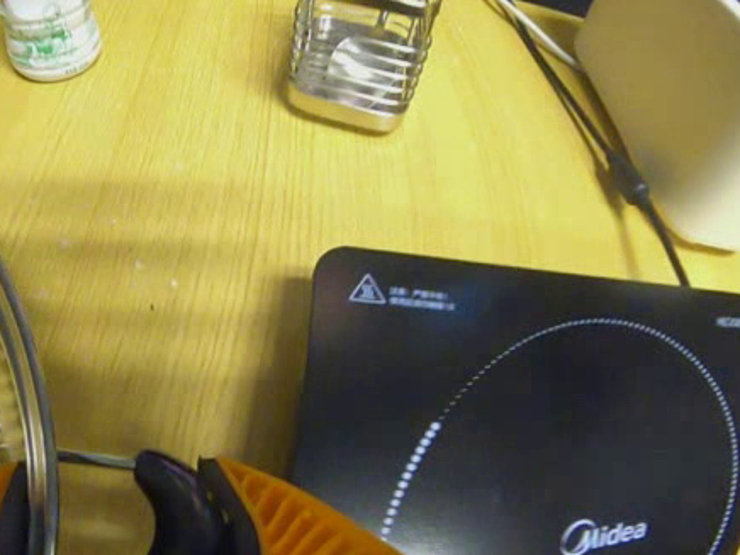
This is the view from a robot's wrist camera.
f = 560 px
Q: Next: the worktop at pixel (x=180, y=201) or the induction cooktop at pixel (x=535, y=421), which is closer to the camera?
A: Closer: the induction cooktop
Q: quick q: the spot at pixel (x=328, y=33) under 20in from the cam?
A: yes
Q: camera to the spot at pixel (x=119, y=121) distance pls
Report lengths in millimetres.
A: I'd say 291mm.
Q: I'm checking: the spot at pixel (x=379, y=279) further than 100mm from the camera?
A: yes
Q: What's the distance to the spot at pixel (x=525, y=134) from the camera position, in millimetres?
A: 374mm or so.
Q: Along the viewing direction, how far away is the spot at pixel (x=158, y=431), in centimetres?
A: About 21.0cm.
